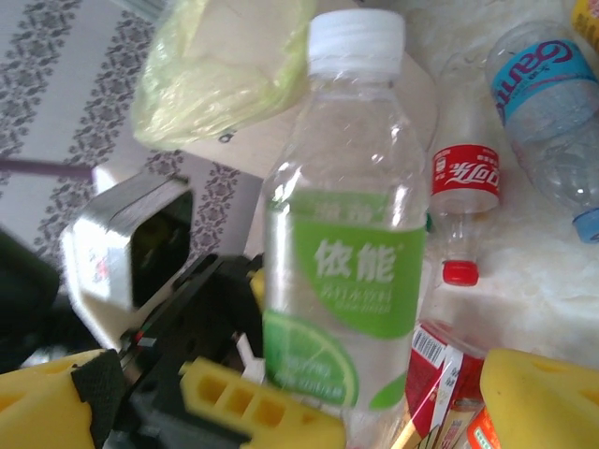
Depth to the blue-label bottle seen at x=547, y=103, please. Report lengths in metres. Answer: Around 0.280 metres.
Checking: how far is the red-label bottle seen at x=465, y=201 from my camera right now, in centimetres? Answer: Around 34.2 centimetres.
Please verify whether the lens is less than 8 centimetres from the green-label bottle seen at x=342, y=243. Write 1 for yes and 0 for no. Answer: 0
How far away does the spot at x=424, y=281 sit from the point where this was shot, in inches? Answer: The spot at x=424, y=281 sits about 15.8 inches away.
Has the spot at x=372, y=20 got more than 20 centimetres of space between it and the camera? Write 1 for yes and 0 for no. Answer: 0
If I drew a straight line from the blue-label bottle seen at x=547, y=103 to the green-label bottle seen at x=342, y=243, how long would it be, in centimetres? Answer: About 26.0 centimetres apart.
